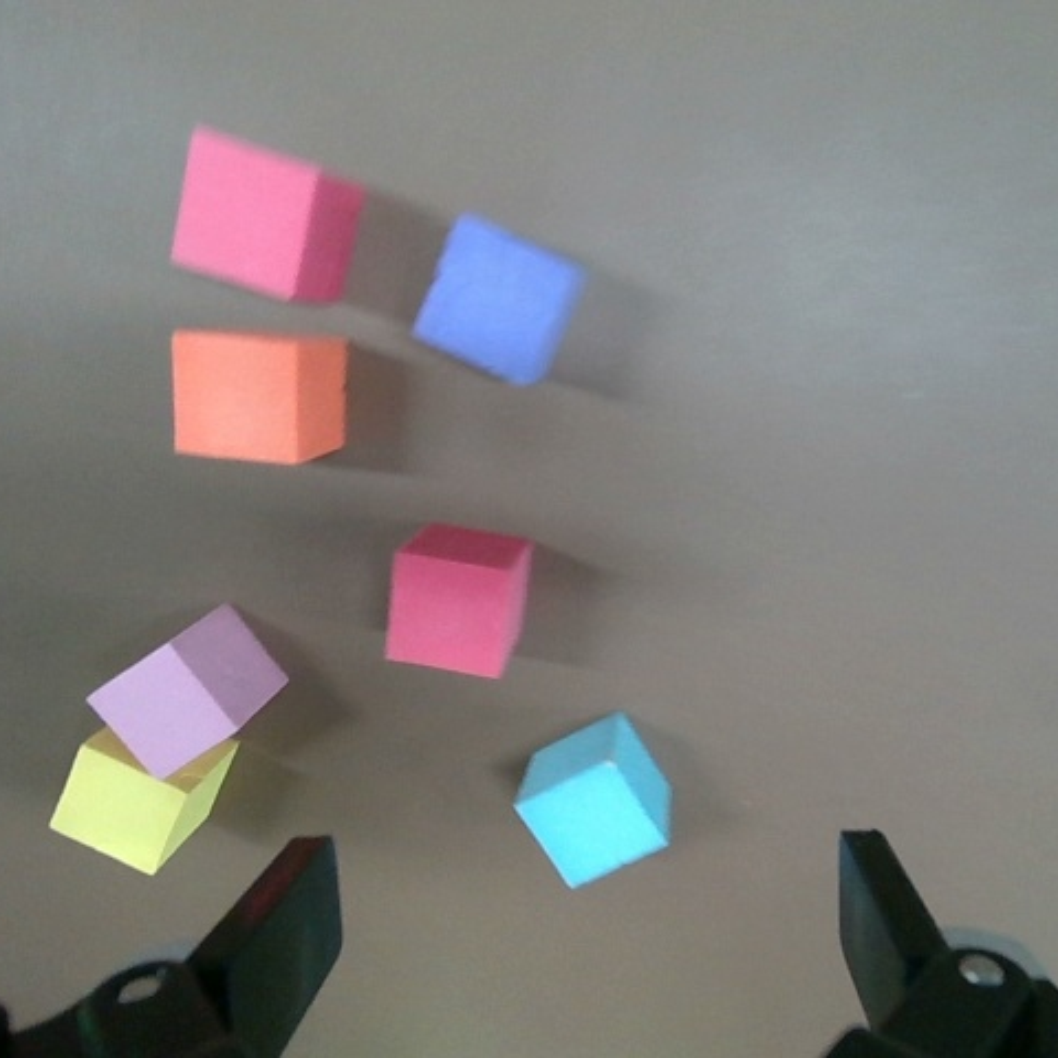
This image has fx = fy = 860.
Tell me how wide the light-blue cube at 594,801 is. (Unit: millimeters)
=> About 82 millimeters, judging by the image.
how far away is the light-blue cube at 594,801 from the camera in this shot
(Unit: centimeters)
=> It's 45.4 centimeters away.
